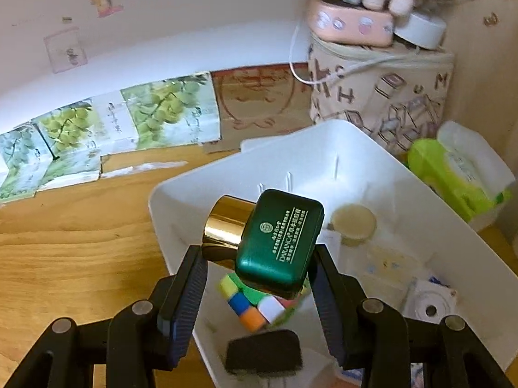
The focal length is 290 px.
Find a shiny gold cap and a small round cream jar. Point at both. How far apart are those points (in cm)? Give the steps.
Shiny gold cap: at (228, 227), depth ~ 10.3 cm
Small round cream jar: at (355, 221), depth ~ 30.7 cm
Difference across the image ~ 12.4 cm
Depth difference = 30.7 - 10.3 = 20.4 cm
Straight-line distance = sqrt(difference across the image**2 + depth difference**2) = sqrt(12.4**2 + 20.4**2) = 23.9 cm
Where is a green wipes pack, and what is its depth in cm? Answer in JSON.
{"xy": [457, 175], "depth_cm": 27.3}
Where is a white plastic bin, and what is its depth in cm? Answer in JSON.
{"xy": [485, 259], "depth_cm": 18.1}
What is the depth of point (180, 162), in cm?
43.0
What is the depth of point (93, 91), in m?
0.411
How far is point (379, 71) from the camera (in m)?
0.305
